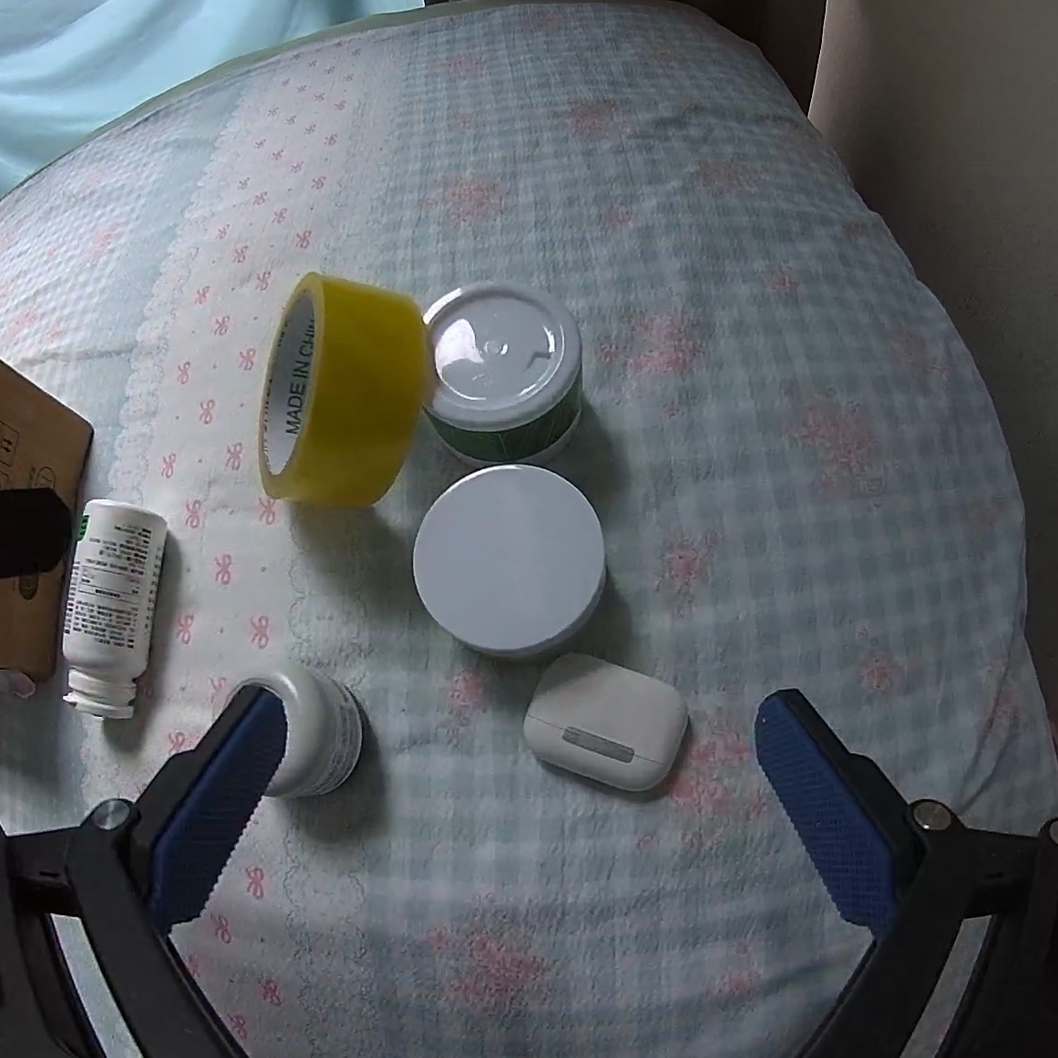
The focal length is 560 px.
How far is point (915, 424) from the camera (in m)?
0.228
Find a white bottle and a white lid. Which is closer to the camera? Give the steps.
White bottle: at (122, 539), depth ≈ 22.2 cm
White lid: at (507, 551), depth ≈ 19.6 cm
Depths: 19.6 < 22.2
Closer to the camera: white lid
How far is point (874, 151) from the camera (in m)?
0.411
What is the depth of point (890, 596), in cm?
20.7
